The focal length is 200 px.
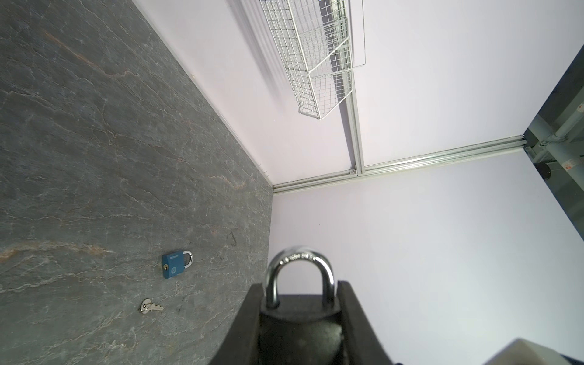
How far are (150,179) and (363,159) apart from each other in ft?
2.202

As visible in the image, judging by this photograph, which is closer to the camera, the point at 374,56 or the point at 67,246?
the point at 67,246

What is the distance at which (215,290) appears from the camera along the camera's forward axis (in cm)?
47.8

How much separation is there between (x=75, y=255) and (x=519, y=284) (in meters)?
0.967

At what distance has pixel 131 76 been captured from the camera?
14.62 inches

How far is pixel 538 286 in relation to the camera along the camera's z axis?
1.816 ft

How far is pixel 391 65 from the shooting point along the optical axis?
52.6 cm

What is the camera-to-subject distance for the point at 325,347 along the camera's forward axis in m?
0.076

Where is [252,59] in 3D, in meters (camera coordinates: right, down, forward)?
(-0.111, -0.291, 0.530)

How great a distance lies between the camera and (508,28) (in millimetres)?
466

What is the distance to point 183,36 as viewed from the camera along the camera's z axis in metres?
0.479

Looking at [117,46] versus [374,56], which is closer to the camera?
[117,46]

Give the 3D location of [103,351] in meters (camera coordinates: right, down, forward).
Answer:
(-0.253, 0.210, 0.269)

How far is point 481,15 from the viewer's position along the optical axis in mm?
444

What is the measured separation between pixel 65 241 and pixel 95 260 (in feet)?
0.136

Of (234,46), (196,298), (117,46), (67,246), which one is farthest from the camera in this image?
(234,46)

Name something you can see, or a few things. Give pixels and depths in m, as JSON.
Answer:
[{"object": "black padlock", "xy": [300, 318], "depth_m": 0.076}, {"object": "desk", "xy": [94, 158], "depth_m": 0.296}, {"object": "blue padlock", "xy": [173, 265], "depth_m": 0.371}, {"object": "loose key", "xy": [151, 306], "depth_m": 0.335}]

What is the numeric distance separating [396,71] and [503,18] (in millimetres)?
221
